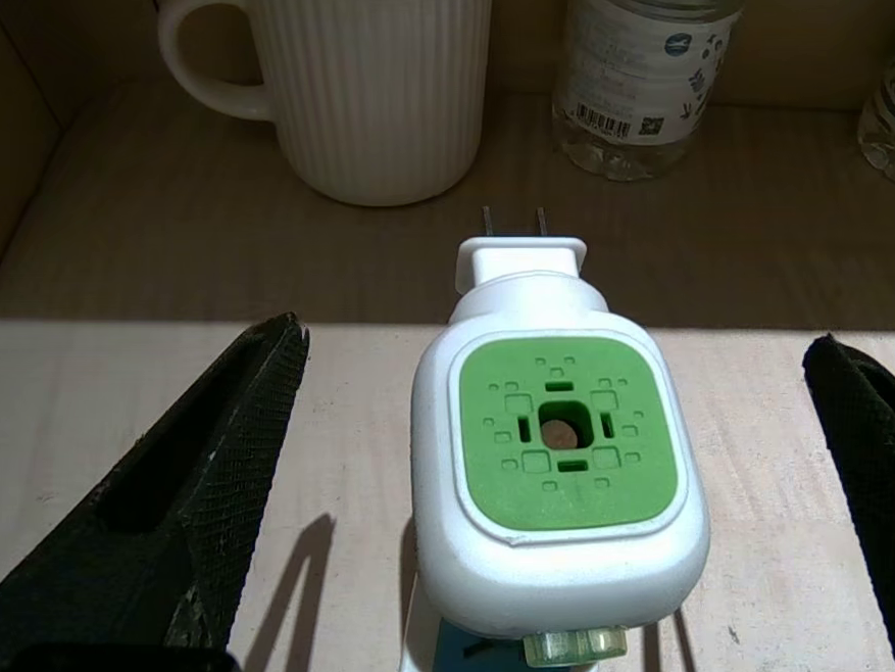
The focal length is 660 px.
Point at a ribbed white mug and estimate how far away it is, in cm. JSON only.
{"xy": [379, 92], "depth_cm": 25.1}
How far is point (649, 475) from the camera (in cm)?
11.2
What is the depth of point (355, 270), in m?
0.278
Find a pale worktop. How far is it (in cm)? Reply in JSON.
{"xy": [786, 518], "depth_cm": 23.2}
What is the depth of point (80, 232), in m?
0.279
